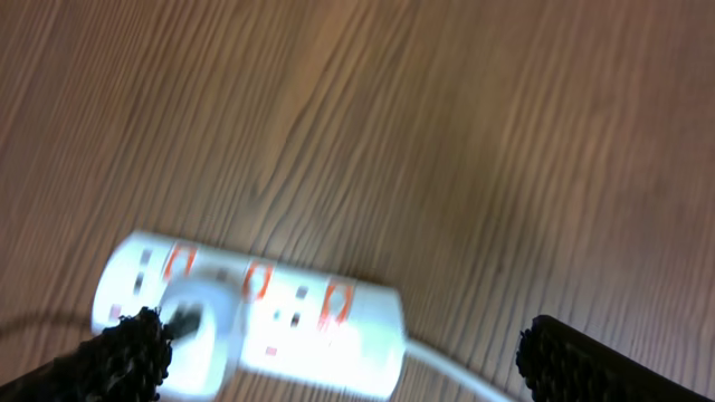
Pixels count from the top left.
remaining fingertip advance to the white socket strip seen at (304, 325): 0.11 m
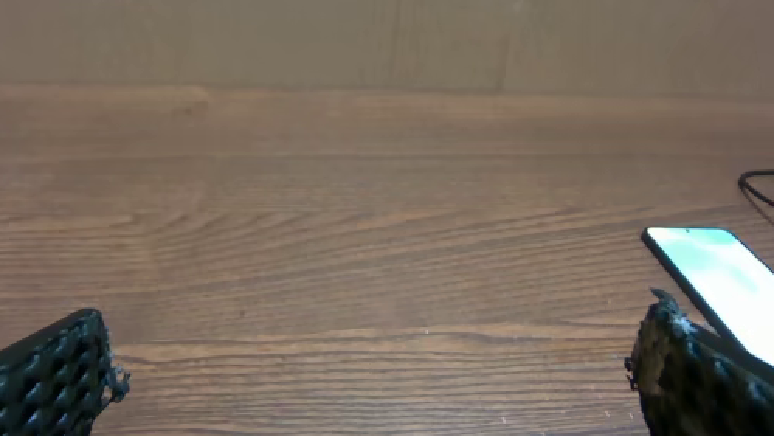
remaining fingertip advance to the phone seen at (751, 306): 0.19 m
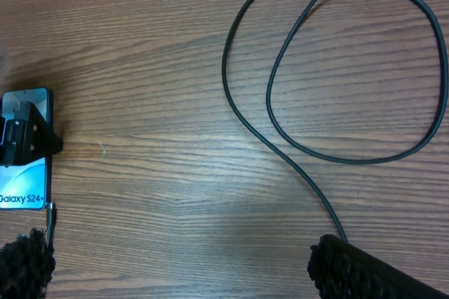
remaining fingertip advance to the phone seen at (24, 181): 0.22 m
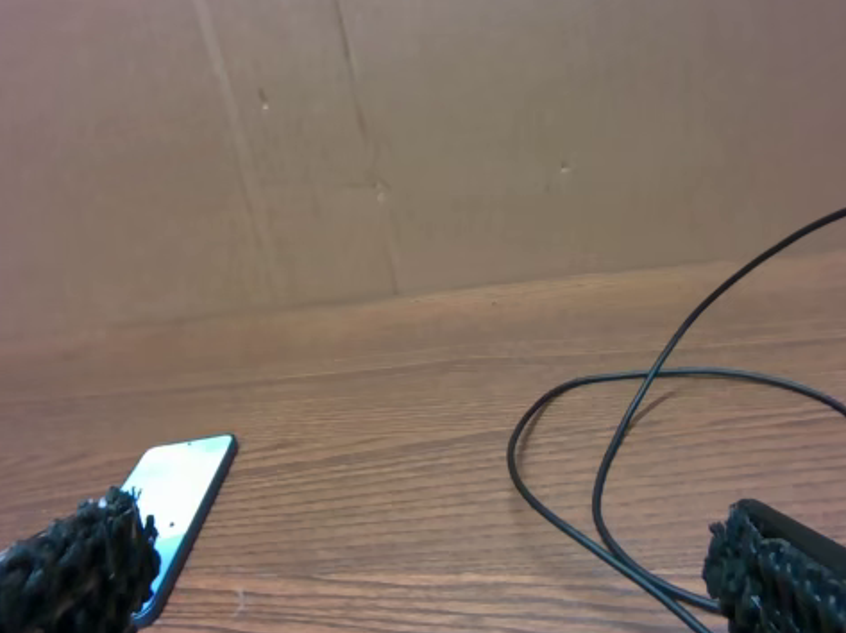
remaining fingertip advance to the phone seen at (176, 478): 0.25 m
